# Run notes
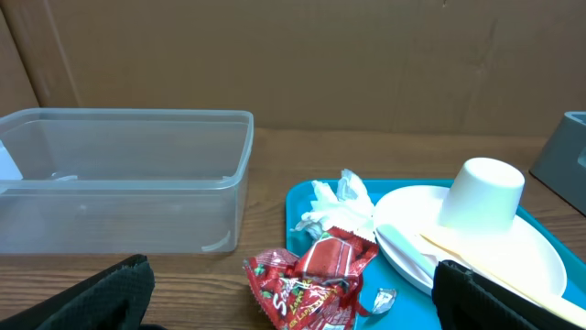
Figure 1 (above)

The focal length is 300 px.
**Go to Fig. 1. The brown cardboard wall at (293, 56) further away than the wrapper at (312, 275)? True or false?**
true

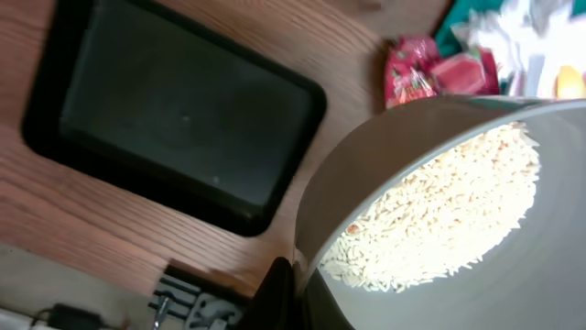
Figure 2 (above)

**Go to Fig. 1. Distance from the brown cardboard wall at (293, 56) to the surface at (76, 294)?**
~53.6 centimetres

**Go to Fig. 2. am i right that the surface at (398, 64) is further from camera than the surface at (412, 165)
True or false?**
true

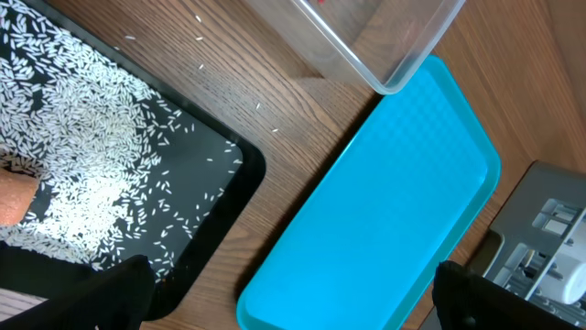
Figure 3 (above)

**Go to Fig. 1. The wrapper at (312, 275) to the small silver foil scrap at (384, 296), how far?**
Around 7.3 centimetres.

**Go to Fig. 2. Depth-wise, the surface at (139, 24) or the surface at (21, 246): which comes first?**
The surface at (139, 24) is nearer.

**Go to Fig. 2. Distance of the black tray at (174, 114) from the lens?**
It's 33.3 centimetres away.

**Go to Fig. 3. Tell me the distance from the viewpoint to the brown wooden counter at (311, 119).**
Approximately 33.1 centimetres.

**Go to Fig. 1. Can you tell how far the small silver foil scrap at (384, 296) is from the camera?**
About 27.3 centimetres.

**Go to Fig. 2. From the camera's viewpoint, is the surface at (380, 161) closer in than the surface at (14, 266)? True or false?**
true

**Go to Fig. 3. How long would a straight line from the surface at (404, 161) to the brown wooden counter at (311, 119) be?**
Looks like 15.8 centimetres.

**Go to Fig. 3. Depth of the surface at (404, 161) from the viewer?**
About 40.7 centimetres from the camera.

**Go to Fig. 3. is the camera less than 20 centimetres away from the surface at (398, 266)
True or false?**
false

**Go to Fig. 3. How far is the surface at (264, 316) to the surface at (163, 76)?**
Looks like 30.0 centimetres.

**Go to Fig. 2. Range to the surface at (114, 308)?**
Somewhere near 131.8 centimetres.

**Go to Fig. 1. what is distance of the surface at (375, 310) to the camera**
The camera is 25.9 centimetres from the surface at (375, 310).

